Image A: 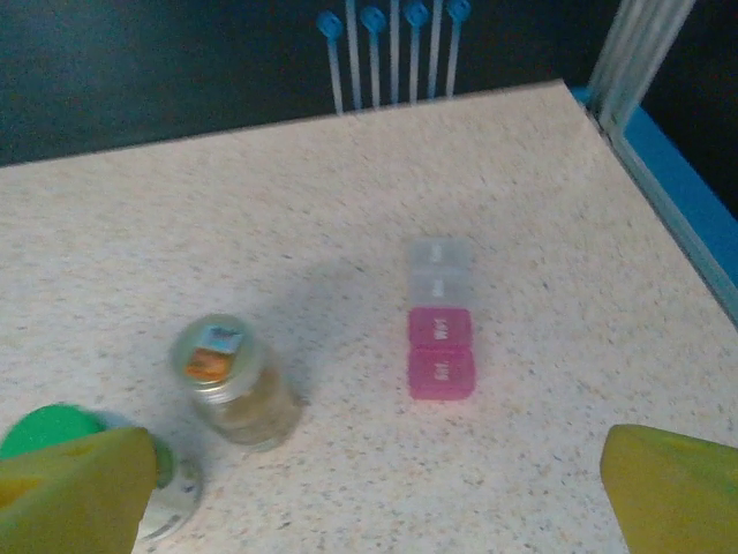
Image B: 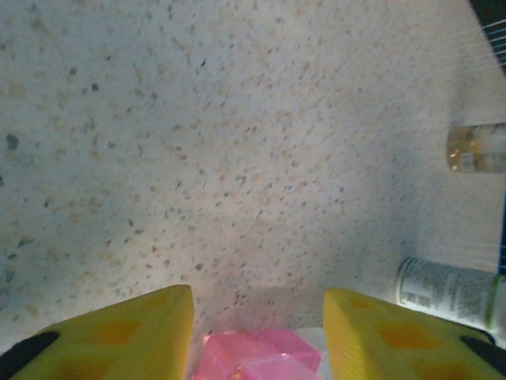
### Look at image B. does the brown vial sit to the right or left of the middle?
Right

